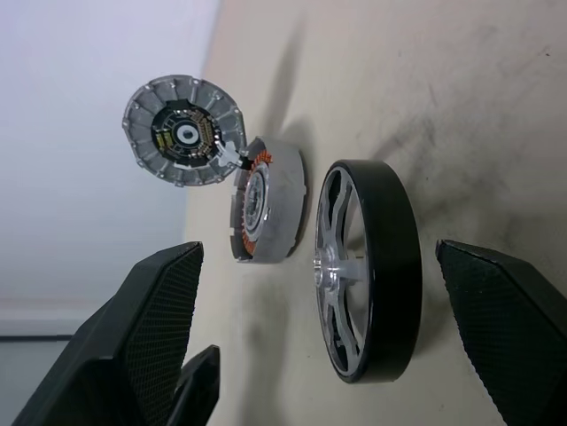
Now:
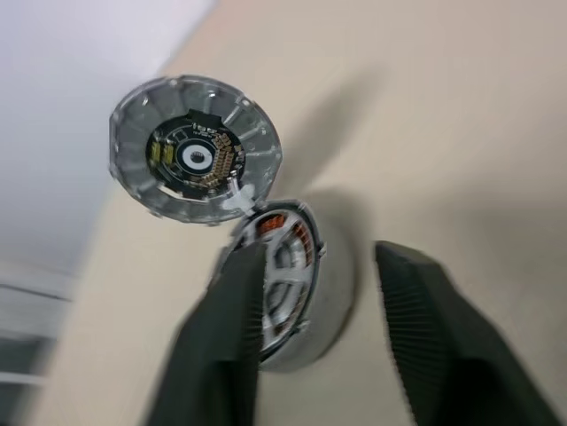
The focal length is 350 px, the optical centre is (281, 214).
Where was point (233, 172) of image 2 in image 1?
[216, 136]
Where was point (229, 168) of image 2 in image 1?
[211, 134]
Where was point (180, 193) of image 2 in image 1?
[189, 165]
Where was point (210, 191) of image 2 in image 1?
[207, 156]
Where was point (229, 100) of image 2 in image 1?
[185, 85]
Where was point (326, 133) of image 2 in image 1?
[286, 85]
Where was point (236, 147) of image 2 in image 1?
[208, 117]
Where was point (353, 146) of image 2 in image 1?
[300, 84]
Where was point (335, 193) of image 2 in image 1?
[296, 126]
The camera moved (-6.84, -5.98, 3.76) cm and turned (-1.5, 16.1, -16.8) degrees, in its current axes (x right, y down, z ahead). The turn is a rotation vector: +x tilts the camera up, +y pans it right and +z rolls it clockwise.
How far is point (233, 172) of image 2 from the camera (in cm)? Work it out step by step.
Same point in image 1: (216, 136)
Lens distortion: small
Without the rotation = (216, 136) rotated by (1.5, -16.1, 16.8) degrees = (137, 87)
Disparity in x = 137 - 233 = -96 px
Pixels from centre = 137 - 281 = -144 px
Depth = (focal length * move right - pixels from centre * move ahead) / disparity = (350 * (-6.84) - (-144) * 3.76) / (-96) = (-2394 - (-541.44)) / (-96) = -1852.56 / (-96) = 19.3 cm
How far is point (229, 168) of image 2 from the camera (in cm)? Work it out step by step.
Same point in image 1: (211, 134)
Lens distortion: small
Without the rotation = (211, 134) rotated by (1.5, -16.1, 16.8) degrees = (132, 83)
Disparity in x = 132 - 229 = -97 px
Pixels from centre = 132 - 281 = -149 px
Depth = (focal length * move right - pixels from centre * move ahead) / disparity = (350 * (-6.84) - (-149) * 3.76) / (-97) = (-2394 - (-560.24)) / (-97) = -1833.76 / (-97) = 18.9 cm
